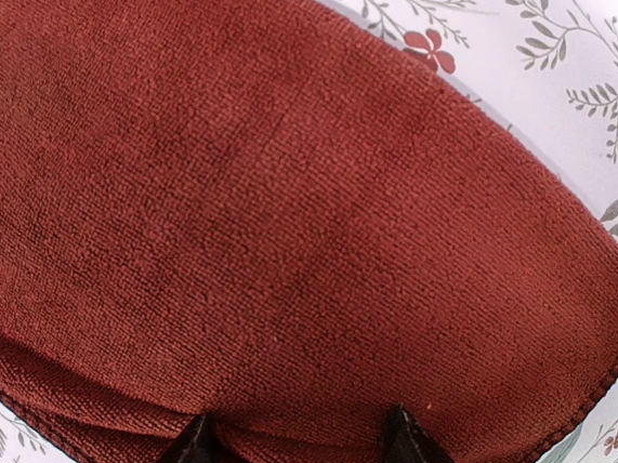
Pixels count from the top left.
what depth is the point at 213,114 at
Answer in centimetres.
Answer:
around 8.0 cm
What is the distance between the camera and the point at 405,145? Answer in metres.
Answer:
around 0.081 m
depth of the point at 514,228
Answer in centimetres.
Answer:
around 8.3 cm
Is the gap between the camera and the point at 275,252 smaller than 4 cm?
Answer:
no
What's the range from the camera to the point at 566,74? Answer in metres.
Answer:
around 0.086 m
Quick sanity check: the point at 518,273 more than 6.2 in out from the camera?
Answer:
no
